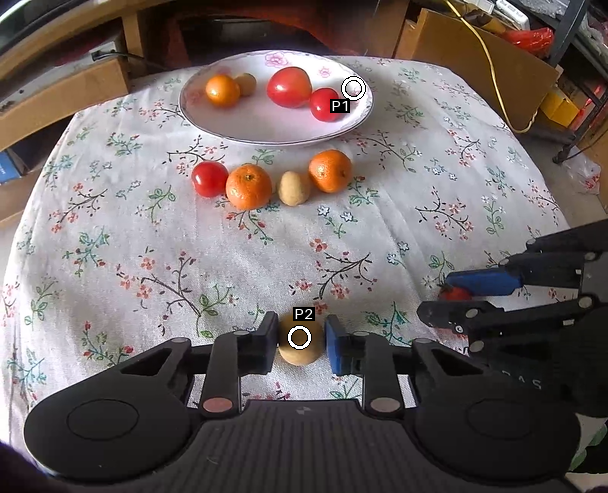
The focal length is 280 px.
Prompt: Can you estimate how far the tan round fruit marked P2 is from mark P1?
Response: 24.9 centimeters

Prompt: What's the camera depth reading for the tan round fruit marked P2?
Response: 14.0 centimeters

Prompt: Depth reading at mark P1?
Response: 25.4 centimeters

